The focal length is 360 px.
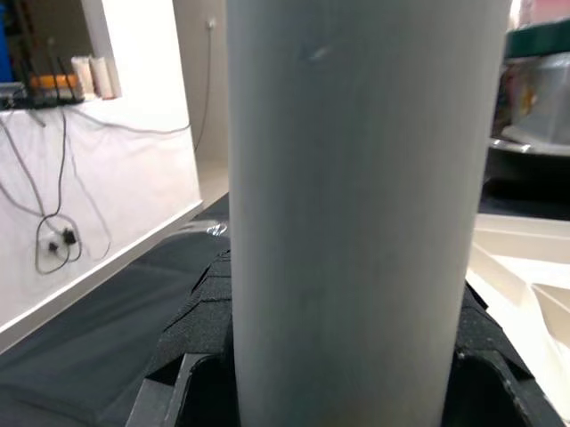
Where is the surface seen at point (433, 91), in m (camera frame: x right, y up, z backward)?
(0.021, 0.016, -0.050)

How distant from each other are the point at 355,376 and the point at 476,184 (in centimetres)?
3.6

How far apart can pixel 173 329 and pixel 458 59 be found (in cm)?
6.4

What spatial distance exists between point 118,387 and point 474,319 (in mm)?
319

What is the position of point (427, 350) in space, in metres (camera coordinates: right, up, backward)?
(0.023, -0.023, -0.057)

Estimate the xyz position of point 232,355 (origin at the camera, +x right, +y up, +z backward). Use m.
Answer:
(-0.009, -0.025, -0.062)

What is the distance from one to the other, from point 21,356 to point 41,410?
7.9 centimetres

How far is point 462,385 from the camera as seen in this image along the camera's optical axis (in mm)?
62

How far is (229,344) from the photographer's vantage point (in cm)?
6.2

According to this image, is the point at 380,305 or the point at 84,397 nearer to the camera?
the point at 380,305

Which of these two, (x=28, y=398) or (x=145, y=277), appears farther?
(x=145, y=277)

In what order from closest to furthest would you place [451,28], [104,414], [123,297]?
[451,28] < [104,414] < [123,297]

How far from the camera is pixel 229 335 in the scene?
6.3 centimetres

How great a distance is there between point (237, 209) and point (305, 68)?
0.081 ft

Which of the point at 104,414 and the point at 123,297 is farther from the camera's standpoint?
the point at 123,297

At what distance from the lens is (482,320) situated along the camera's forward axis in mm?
69

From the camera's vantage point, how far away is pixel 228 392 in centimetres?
6.2

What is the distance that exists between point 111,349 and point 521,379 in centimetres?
36.5

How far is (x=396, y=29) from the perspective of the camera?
0.156 ft

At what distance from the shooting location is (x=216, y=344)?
0.061 m

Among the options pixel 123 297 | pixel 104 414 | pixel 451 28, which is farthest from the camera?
pixel 123 297

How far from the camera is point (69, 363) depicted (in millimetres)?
327

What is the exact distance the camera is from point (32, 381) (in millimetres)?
309
